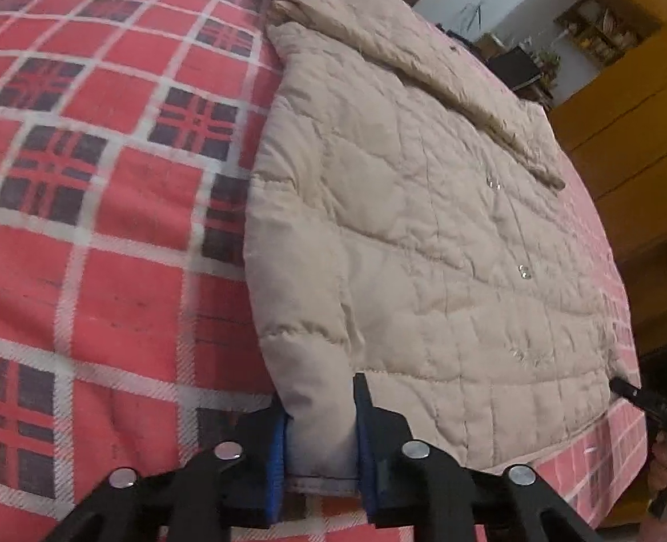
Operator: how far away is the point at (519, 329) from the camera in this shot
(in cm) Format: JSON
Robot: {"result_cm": 21.7}
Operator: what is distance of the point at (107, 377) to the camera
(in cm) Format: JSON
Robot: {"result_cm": 9.0}
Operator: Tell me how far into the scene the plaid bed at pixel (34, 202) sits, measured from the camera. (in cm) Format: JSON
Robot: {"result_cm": 9.4}
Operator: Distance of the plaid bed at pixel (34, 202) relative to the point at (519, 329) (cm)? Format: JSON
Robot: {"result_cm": 27.7}
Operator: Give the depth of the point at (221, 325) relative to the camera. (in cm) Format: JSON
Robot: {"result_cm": 12.1}
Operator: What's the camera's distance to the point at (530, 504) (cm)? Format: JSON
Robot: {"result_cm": 5.1}
